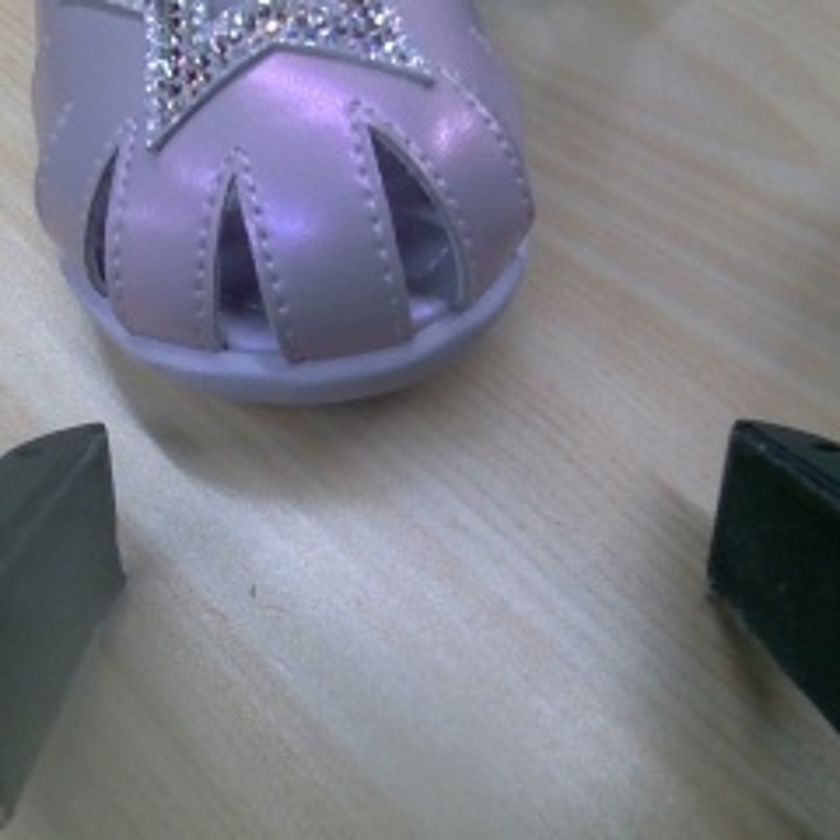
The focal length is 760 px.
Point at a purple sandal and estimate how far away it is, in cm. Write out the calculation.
Position in the image: (285, 204)
Edges: (40, 201), (530, 201)
Size in pixels = 530 - 40 = 490 px
Actual size ≈ 5.9 cm
Depth = focal length × actual size / size in pixels = 760 × 5.9 / 490 = 9.2 cm
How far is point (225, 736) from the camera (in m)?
0.09
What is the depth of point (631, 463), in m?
0.11
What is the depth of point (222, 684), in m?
0.10
